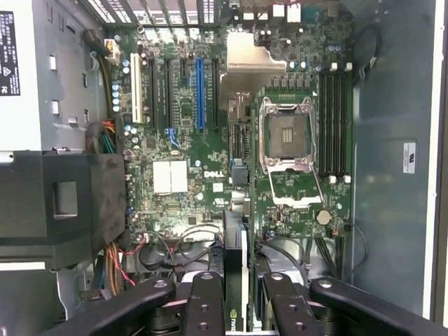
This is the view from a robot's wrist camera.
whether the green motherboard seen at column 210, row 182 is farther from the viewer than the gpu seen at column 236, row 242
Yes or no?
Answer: yes
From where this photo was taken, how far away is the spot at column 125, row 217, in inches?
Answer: 14.3in
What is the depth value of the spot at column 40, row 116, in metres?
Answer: 0.219m
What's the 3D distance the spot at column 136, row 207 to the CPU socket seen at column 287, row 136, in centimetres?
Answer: 22.5cm
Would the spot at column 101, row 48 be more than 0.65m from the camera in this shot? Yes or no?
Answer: no
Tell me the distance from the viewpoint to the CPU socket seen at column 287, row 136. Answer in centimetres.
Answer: 37.2cm
